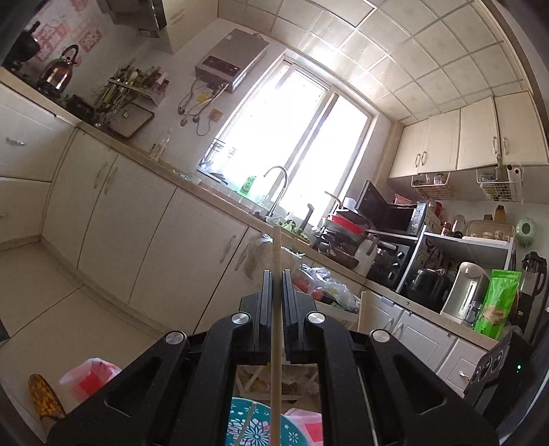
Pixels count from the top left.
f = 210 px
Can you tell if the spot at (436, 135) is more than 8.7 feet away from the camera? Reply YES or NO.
NO

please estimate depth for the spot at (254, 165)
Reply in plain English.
Looking through the camera, the spot at (254, 165) is about 5.1 feet away.

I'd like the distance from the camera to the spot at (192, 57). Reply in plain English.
Along the camera's viewing axis, the spot at (192, 57) is 4.1 feet out.

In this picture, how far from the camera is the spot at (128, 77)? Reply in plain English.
The depth of the spot at (128, 77) is 3.3 feet.

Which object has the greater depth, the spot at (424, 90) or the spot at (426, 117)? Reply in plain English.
Out of the spot at (424, 90) and the spot at (426, 117), the one further from the camera is the spot at (426, 117).

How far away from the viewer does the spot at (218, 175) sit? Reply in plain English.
From the viewpoint of this photo, the spot at (218, 175) is 4.7 feet away.

